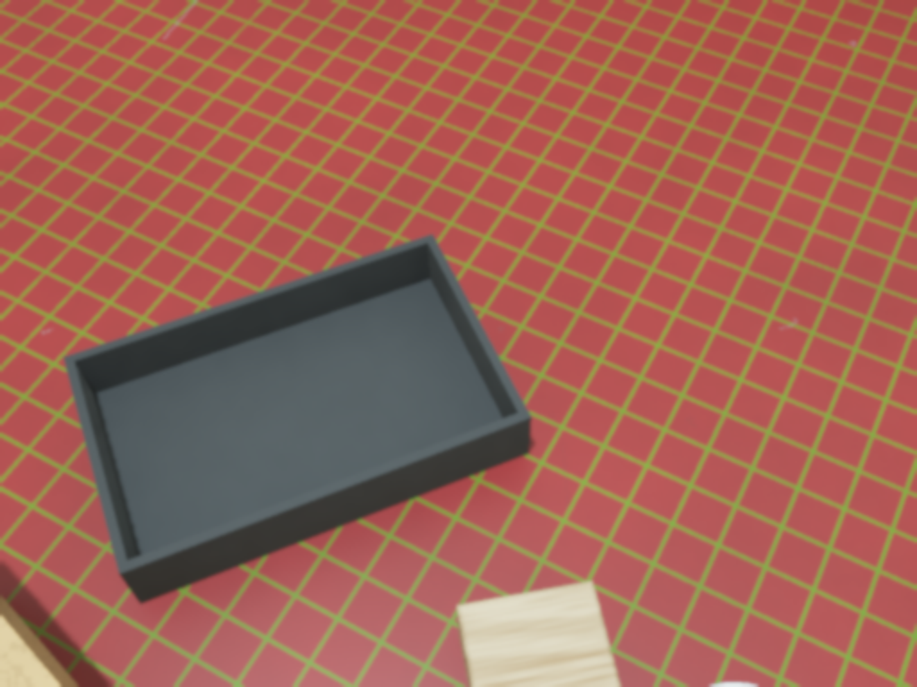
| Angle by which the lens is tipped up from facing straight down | 35 deg |
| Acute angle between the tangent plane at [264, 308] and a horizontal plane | 89 deg |
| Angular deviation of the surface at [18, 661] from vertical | 90 deg |
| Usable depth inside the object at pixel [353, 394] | 2.0 centimeters |
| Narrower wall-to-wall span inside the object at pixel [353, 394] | 7.3 centimeters |
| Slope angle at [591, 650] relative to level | 0 deg |
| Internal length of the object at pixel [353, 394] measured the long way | 11.9 centimeters |
